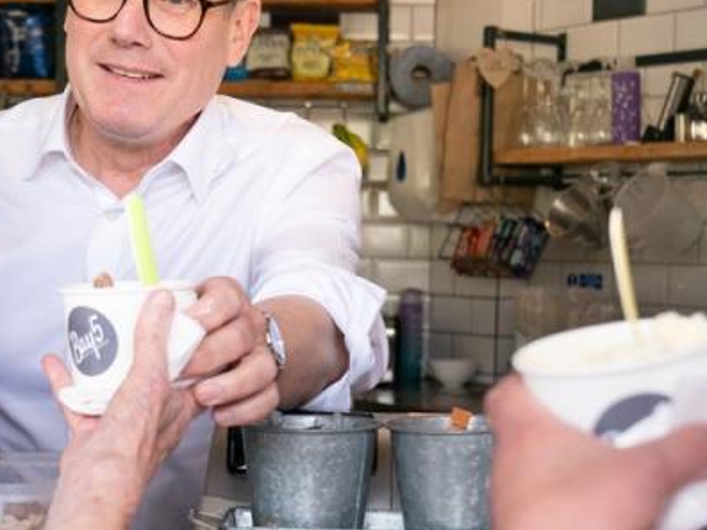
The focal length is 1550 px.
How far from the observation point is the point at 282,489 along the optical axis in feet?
4.82

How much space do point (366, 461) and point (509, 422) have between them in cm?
59

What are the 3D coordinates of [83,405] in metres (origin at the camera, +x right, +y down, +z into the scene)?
(-0.25, 0.13, 1.39)

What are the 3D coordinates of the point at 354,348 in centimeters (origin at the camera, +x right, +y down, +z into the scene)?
(0, 11, 201)

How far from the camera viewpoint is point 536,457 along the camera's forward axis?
0.89 m

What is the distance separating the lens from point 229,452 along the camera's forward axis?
207 cm

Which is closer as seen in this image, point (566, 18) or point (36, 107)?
point (36, 107)

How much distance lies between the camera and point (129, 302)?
1.38m

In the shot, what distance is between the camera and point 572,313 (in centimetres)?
489

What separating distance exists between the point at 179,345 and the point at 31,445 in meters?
1.01

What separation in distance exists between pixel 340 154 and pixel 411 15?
3.18m

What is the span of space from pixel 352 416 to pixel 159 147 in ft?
3.32

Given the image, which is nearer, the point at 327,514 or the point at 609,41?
the point at 327,514

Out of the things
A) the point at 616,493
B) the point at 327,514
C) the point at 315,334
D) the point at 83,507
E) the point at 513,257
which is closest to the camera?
the point at 616,493

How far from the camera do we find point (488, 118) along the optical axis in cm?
493

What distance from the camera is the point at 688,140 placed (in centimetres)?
446

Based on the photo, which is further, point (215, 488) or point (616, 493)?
point (215, 488)

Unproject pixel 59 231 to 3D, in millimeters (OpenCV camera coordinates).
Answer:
(-470, -54, 2456)

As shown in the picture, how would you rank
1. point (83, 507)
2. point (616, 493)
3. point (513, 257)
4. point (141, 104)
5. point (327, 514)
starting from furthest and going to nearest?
1. point (513, 257)
2. point (141, 104)
3. point (327, 514)
4. point (83, 507)
5. point (616, 493)

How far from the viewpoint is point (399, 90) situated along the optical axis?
5.28 m

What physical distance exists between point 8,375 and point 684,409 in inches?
65.7

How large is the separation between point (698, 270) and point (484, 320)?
887 mm

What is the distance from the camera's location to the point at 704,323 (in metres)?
0.96
